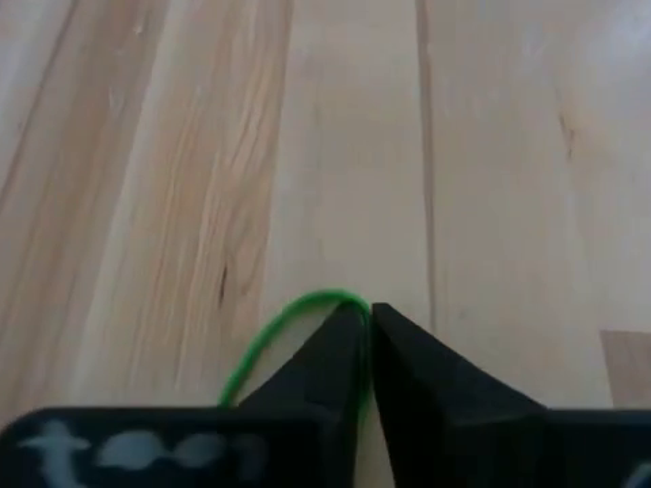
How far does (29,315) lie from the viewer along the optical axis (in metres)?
0.100

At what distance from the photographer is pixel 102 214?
0.109 m

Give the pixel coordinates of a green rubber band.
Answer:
(271, 332)

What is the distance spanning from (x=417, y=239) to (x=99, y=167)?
0.083 metres

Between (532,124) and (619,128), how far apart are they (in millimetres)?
23

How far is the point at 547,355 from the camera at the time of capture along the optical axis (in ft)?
0.320

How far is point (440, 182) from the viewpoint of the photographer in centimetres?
11.3

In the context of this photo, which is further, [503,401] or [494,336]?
[494,336]

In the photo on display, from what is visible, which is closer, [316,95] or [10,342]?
[10,342]

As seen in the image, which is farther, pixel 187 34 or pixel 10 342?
pixel 187 34

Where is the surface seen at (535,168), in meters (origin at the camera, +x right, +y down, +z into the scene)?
(0.055, -0.020, 0.114)

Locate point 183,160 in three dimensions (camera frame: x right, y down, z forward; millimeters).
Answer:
(-37, -22, 114)

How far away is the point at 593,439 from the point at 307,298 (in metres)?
0.072

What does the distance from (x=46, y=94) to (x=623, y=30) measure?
0.548ft

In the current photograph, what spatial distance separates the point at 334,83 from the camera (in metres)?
0.123

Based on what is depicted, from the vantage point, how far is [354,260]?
4.15 inches

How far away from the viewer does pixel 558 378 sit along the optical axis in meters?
0.096

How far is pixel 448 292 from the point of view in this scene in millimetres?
103
